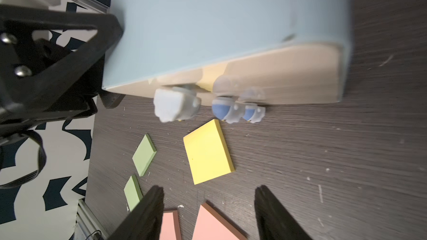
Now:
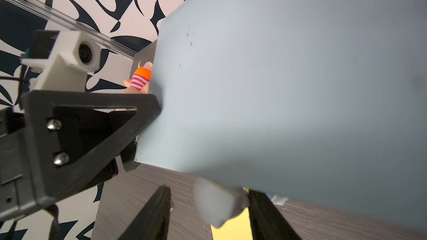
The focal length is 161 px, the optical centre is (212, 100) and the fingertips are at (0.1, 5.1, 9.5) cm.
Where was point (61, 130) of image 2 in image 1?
[19, 47]
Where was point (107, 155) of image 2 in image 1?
[71, 71]
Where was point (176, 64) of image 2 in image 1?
out of view
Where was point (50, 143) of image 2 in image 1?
[8, 56]
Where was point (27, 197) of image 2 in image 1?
out of view
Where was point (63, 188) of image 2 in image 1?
[30, 96]
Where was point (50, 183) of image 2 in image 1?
[15, 91]
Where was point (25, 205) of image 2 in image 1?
out of view
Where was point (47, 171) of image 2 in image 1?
[9, 80]
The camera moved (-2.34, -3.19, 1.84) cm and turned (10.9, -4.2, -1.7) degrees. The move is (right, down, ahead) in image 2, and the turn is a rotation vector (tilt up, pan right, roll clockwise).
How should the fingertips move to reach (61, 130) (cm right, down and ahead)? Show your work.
Same point in image 1: (19, 47)
Lens distortion: small, but non-square pixels can throw off triangulation
Estimated depth: about 9.8 cm
Right of the camera = (x - centre x) * depth / focal length = (61 - 212) * 9.8 / 161 = -9.2 cm
Down from the camera = (y - centre y) * depth / focal length = (130 - 100) * 9.8 / 161 = 1.8 cm
From the fingertips = (right, down, depth) - fingertips = (-9.2, 1.8, 9.8) - (0.1, 5.1, 9.5) = (-9.3, -3.3, 0.3) cm
Between the fingers? no
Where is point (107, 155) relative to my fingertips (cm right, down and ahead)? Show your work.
Same point in image 1: (71, 71)
Lens distortion: small, but non-square pixels can throw off triangulation
Estimated depth: about 10.6 cm
Right of the camera: about -6.9 cm
Down from the camera: about 3.4 cm
From the fingertips = (right, down, depth) - fingertips = (-6.9, 3.4, 10.6) - (0.1, 5.1, 9.5) = (-7.0, -1.7, 1.1) cm
Between the fingers? no
